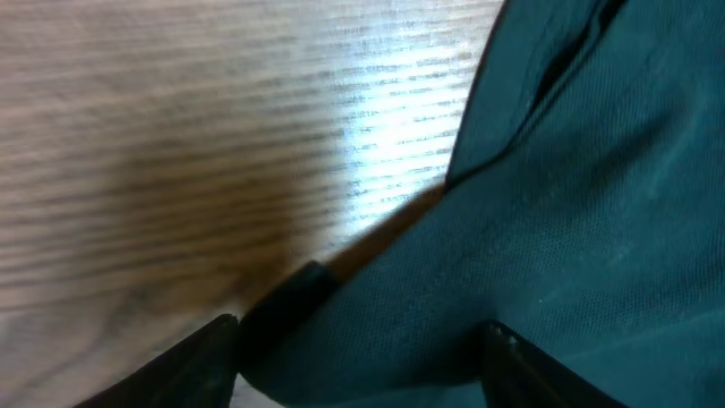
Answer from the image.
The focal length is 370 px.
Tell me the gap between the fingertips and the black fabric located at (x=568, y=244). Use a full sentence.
Distance from the claw tips to the black fabric located at (x=568, y=244) is estimated at 6.8 centimeters.
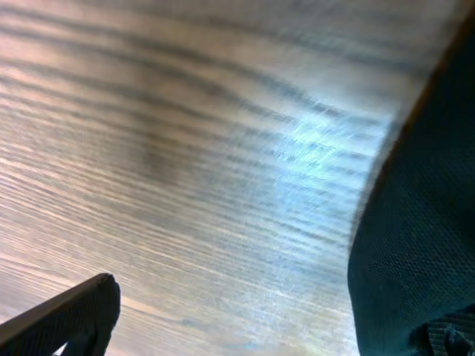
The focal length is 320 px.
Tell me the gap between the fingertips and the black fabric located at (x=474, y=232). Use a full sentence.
Distance from the claw tips to the black fabric located at (x=474, y=232) is estimated at 5.6 centimeters.
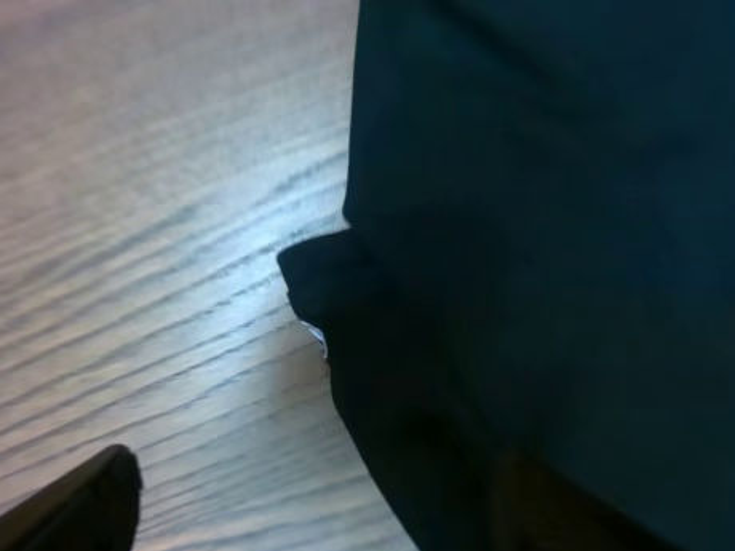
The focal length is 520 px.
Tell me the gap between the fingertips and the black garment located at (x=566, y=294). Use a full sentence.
Distance from the claw tips to the black garment located at (x=566, y=294) is estimated at 14.3 centimeters.
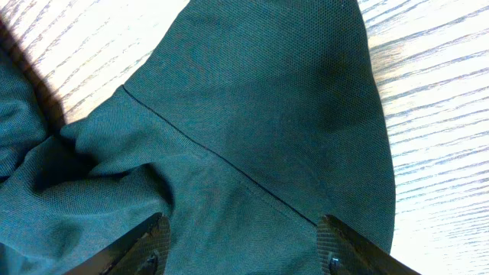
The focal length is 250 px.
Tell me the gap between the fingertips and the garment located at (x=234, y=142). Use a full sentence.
Distance from the claw tips to the garment located at (x=234, y=142) is estimated at 6.4 centimeters.
